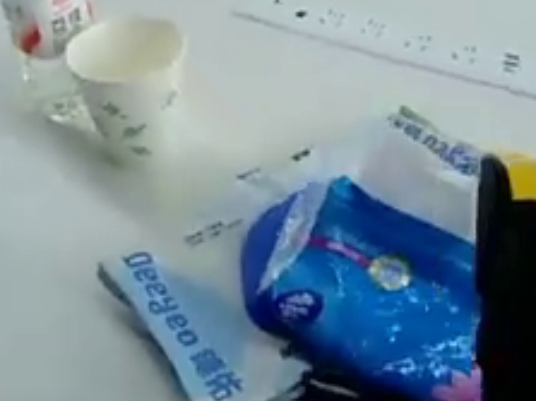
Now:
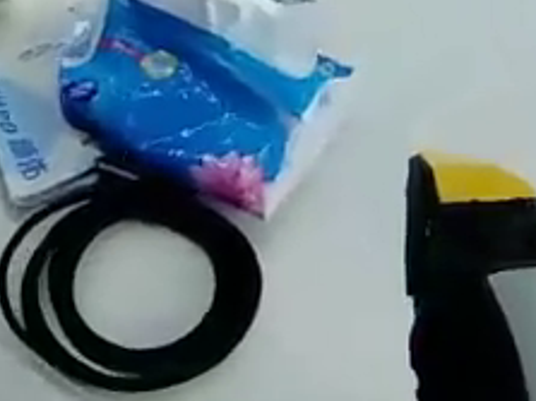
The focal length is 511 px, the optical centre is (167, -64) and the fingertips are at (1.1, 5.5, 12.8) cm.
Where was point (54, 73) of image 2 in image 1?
[234, 264]
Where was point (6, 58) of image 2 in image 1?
[166, 241]
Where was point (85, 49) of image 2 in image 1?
[293, 248]
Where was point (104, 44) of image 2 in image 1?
[316, 243]
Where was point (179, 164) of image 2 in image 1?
[415, 382]
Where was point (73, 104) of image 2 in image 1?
[284, 321]
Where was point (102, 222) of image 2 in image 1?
out of view
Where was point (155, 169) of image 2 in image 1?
[385, 388]
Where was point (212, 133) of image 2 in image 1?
[456, 349]
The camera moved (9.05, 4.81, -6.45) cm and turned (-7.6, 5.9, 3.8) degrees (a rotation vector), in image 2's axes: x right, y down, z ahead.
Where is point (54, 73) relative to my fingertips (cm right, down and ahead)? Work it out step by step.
Match in image 1: (234, 264)
Lens distortion: too large to triangulate
Estimated depth ≈ 30.8 cm
Right of the camera ≈ -7.1 cm
Down from the camera ≈ 8.6 cm
From the fingertips = (right, down, depth) − fingertips = (-7.1, 8.6, 30.8) − (1.1, 5.5, 12.8) = (-8.2, 3.1, 18.0) cm
Between the fingers? no
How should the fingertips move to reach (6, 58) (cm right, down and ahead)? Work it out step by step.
Match in image 1: (166, 241)
Lens distortion: too large to triangulate
Estimated depth ≈ 31.8 cm
Right of the camera ≈ -10.6 cm
Down from the camera ≈ 8.1 cm
From the fingertips = (right, down, depth) − fingertips = (-10.6, 8.1, 31.8) − (1.1, 5.5, 12.8) = (-11.7, 2.6, 19.0) cm
Between the fingers? no
